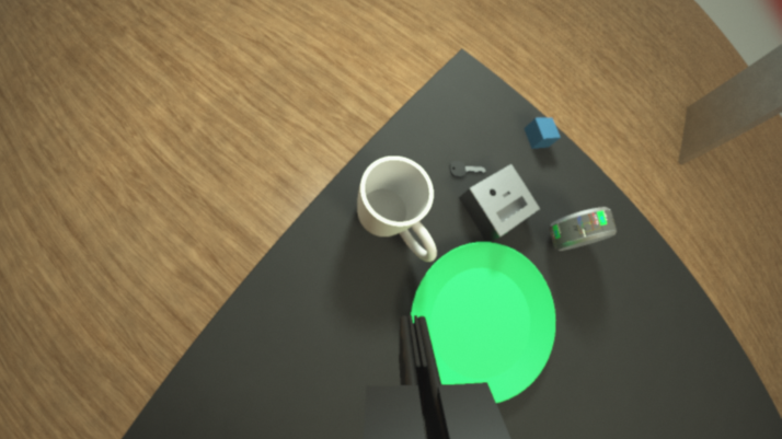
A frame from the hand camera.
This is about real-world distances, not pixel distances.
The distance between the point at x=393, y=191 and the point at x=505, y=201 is 132 mm.
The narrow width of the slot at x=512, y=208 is 13 mm.
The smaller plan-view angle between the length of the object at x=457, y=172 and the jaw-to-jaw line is 3°.
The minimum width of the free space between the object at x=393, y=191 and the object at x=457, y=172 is 71 mm.
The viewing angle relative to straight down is 21°.
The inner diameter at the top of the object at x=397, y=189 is 65 mm.
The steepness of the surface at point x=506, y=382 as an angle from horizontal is 30°.
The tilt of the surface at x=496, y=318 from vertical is 90°.
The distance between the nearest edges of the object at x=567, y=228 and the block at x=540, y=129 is 114 mm.
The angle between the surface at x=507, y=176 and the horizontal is 0°.
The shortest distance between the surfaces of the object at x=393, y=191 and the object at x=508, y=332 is 13 mm.
